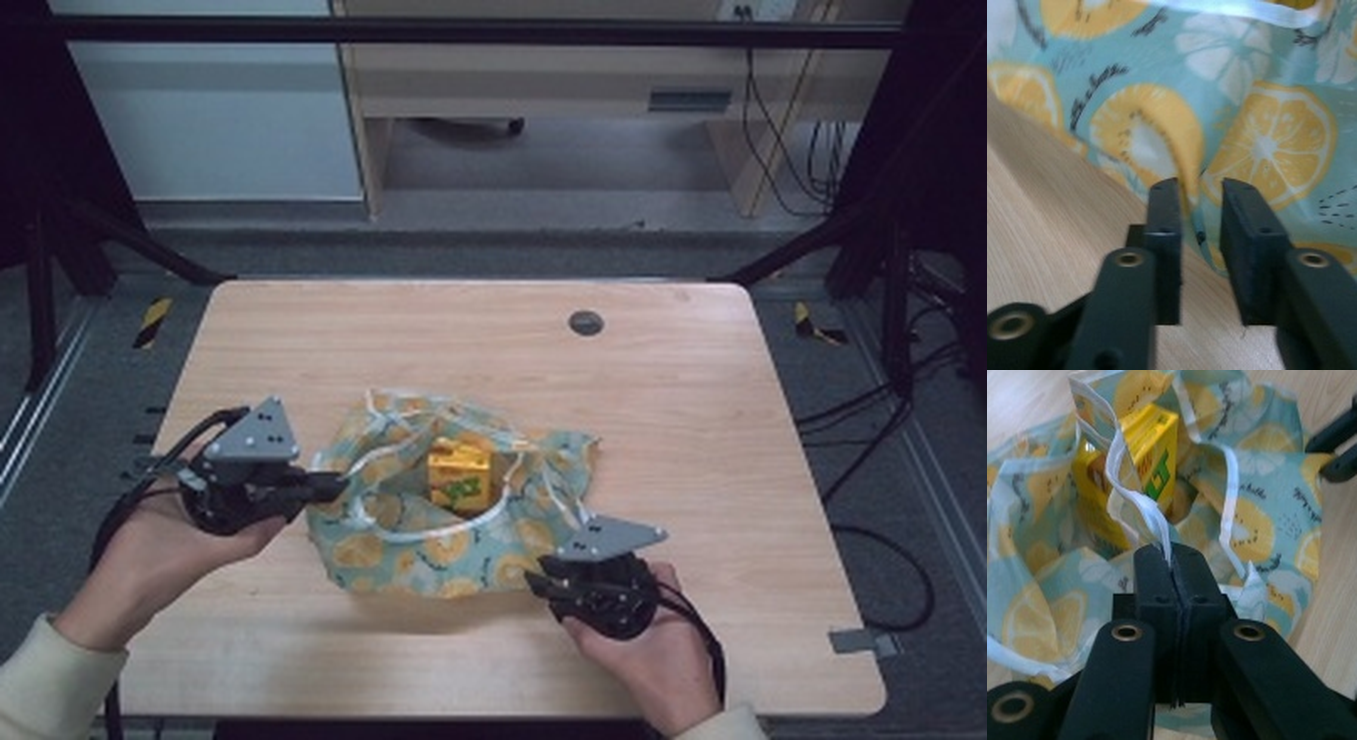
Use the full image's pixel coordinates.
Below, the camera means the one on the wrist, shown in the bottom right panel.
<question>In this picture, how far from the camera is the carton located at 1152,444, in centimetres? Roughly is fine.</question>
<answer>roughly 22 centimetres</answer>
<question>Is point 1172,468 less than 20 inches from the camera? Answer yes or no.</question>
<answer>yes</answer>
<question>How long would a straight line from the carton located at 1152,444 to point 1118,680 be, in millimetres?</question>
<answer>roughly 184 millimetres</answer>
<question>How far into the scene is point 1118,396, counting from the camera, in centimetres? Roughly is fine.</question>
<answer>roughly 22 centimetres</answer>
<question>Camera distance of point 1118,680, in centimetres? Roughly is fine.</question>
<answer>roughly 6 centimetres</answer>
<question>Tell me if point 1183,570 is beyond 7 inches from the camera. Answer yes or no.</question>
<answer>no</answer>
